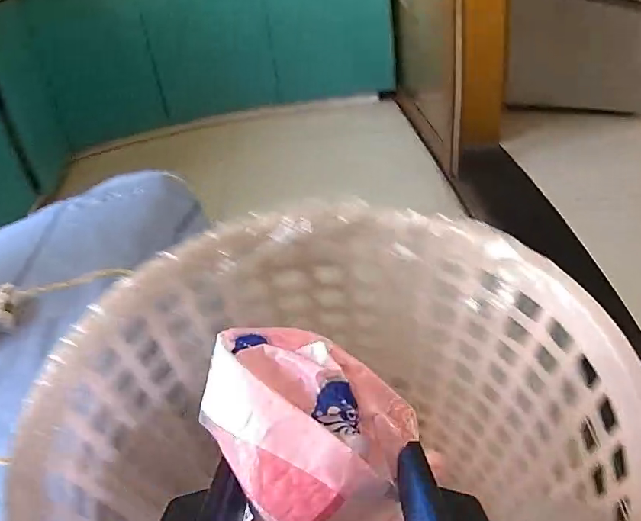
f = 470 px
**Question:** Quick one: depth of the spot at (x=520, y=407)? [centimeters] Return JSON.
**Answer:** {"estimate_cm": 24.2}

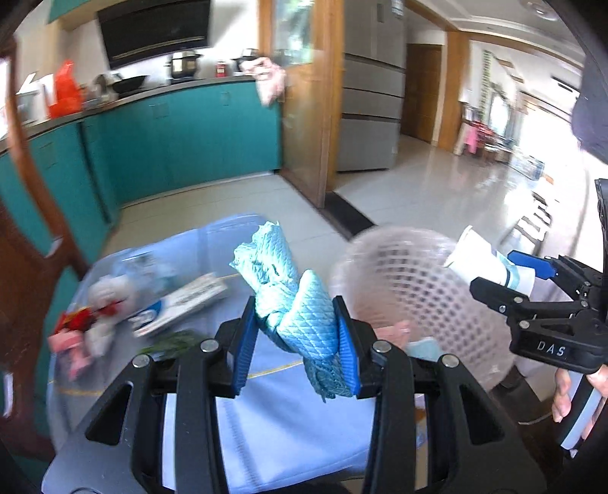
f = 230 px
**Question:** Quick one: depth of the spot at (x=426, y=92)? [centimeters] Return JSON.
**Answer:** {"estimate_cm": 315.7}

